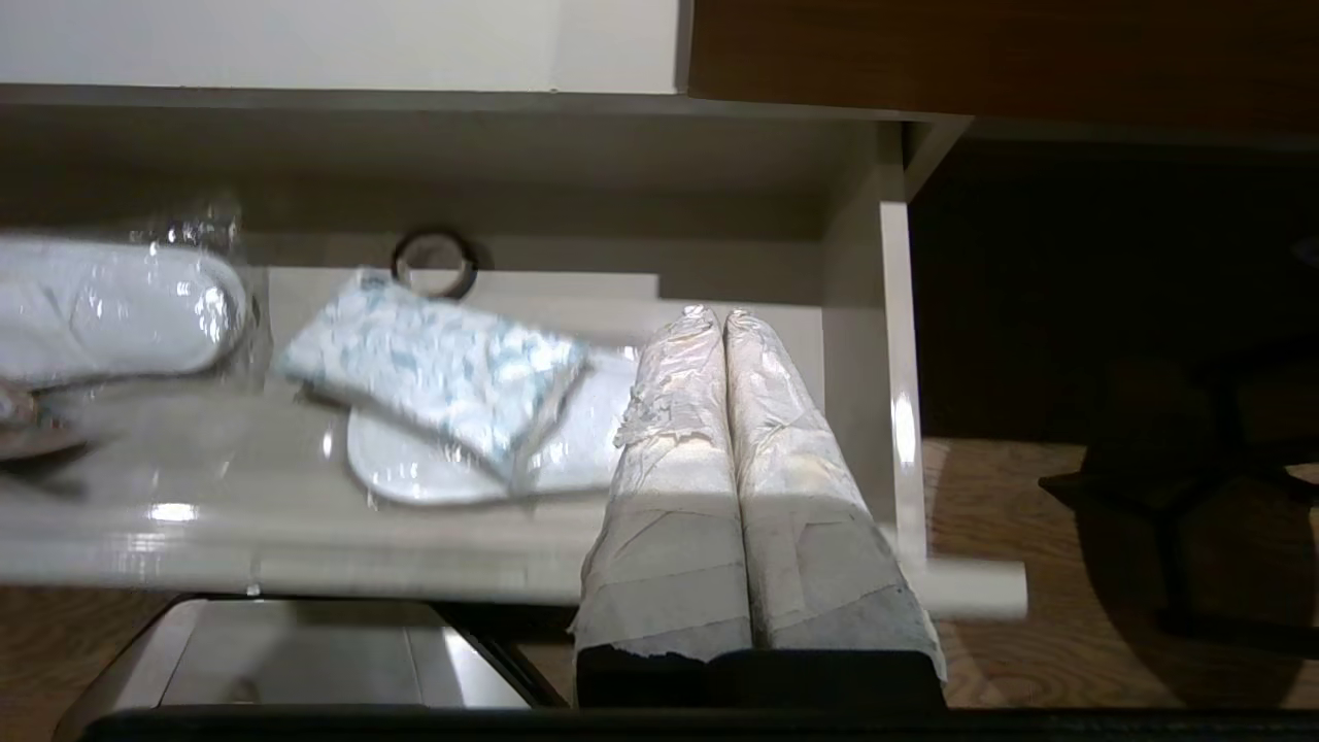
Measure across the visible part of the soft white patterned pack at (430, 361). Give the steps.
Actual span ≈ 8.9 cm
Edges: (403, 419), (458, 304)
Apparent span = √((458 - 403)² + (419 - 304)²) = 127 px
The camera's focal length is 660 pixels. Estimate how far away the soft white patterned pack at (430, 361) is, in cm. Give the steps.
Depth = focal length · actual span / apparent span = 660 · 8.9 / 127 = 46.3 cm
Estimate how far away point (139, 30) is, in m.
0.345
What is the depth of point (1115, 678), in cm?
88.6
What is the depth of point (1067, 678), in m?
0.883
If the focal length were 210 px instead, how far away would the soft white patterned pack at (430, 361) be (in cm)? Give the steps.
Depth = focal length · actual span / apparent span = 210 · 8.9 / 127 = 14.7 cm
